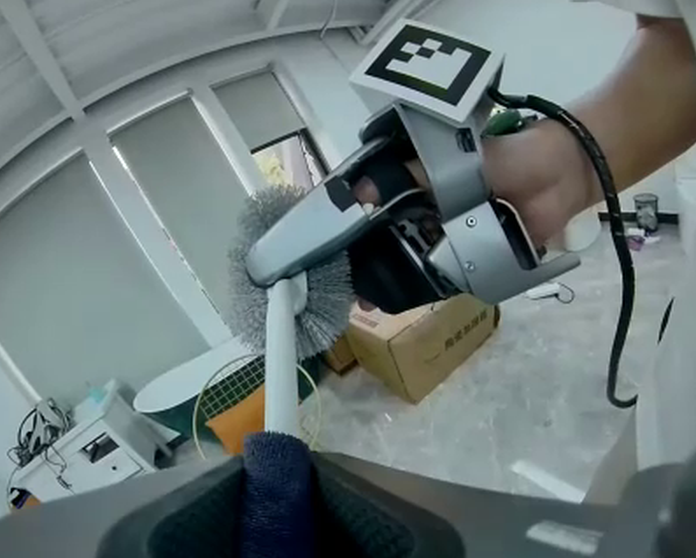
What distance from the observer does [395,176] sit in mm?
156

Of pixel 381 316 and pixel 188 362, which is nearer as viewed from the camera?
pixel 381 316

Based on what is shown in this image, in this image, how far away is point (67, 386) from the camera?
118.6 cm

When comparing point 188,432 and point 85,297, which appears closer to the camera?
point 188,432

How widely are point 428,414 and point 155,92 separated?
9.895ft

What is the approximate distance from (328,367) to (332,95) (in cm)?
250.1

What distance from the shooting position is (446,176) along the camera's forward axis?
133 mm

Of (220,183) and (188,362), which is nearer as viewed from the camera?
(188,362)

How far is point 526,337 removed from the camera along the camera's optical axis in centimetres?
150.6

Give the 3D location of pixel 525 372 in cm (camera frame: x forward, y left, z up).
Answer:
(128.5, -95.6, -45.0)

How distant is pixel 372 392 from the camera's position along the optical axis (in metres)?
1.55

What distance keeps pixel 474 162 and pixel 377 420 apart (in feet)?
4.79

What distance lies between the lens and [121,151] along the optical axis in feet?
5.12

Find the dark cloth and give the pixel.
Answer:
(279, 546)

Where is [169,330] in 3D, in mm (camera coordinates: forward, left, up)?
(1720, 1379, -374)

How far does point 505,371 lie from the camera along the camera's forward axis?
1345 mm

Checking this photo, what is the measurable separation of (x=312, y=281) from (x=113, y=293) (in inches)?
84.42

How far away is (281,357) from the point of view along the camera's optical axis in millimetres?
129
